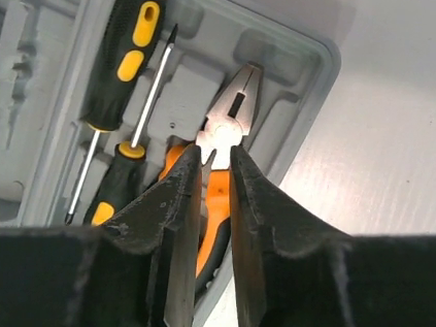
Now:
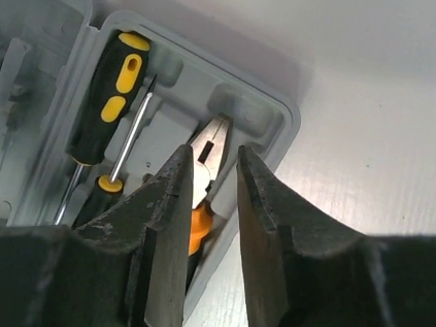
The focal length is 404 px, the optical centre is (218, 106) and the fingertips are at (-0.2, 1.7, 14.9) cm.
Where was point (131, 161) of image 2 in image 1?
[153, 123]
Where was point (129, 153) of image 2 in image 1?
[150, 115]
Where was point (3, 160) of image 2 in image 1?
[11, 136]
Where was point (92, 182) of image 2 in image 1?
[111, 149]
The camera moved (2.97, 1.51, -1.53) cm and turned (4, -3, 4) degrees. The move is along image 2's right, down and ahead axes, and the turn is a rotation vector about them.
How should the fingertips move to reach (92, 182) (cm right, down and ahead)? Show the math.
Same point in image 1: (111, 149)
Lens distortion: small
With the camera's turn undone = (111, 149) rotated by (-4, 3, -4) degrees = (137, 184)
Parallax in x = 137 - 92 = 45 px
Pixels from centre = 137 - 218 = -81 px
Depth = (focal length × move right - pixels from centre × move ahead) / parallax = (404 × 2.97 - (-81) × (-1.53)) / 45 = (1199.88 - 123.93) / 45 = 1075.95 / 45 = 23.9 cm
Right of the camera = (x - centre x) × depth / focal length = (92 - 218) × 23.9 / 404 = -7.5 cm
Down from the camera = (y - centre y) × depth / focal length = (182 - 106) × 23.9 / 404 = 4.5 cm
From the fingertips = (right, down, depth) - fingertips = (-7.5, 4.5, 23.9) - (-0.2, 1.7, 14.9) = (-7.3, 2.8, 9.0) cm
Would the fingertips close on that exact spot? no
